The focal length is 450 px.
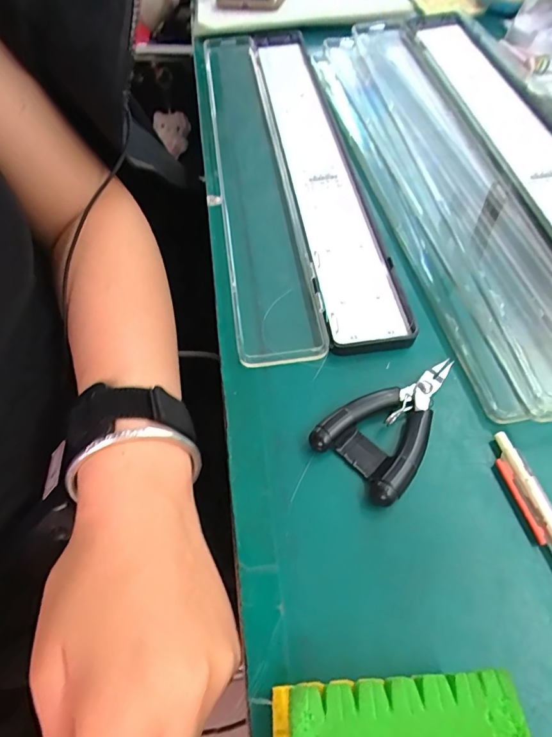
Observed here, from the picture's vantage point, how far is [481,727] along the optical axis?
0.492 feet

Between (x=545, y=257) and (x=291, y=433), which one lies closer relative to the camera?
(x=291, y=433)

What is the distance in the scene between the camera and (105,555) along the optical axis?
0.616 feet

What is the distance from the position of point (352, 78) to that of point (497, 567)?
0.43 metres

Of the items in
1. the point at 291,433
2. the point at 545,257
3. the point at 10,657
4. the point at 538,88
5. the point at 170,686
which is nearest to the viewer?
the point at 170,686

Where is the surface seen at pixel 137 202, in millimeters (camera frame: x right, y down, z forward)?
(-103, -123, 334)

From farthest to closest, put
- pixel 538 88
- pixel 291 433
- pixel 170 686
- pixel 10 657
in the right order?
pixel 538 88 > pixel 10 657 > pixel 291 433 > pixel 170 686

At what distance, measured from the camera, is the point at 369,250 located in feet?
1.07

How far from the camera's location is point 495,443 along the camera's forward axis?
245 millimetres

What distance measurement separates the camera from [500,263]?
304 mm

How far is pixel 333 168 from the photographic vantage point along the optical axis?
37.3 cm

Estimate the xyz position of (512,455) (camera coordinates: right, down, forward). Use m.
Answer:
(0.122, 0.045, 0.232)

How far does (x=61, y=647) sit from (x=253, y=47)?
0.56m

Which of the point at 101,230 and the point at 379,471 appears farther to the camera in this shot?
the point at 101,230

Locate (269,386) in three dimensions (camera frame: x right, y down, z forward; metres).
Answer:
(-0.004, 0.011, 0.271)

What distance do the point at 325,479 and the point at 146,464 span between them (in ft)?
0.30

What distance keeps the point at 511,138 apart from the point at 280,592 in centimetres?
42.8

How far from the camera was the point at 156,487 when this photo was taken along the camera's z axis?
0.21 metres

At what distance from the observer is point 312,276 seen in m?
0.30

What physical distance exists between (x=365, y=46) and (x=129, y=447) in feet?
1.42

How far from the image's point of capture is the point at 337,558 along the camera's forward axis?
0.21 m

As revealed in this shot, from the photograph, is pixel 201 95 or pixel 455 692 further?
pixel 201 95

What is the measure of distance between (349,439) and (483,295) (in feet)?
0.39
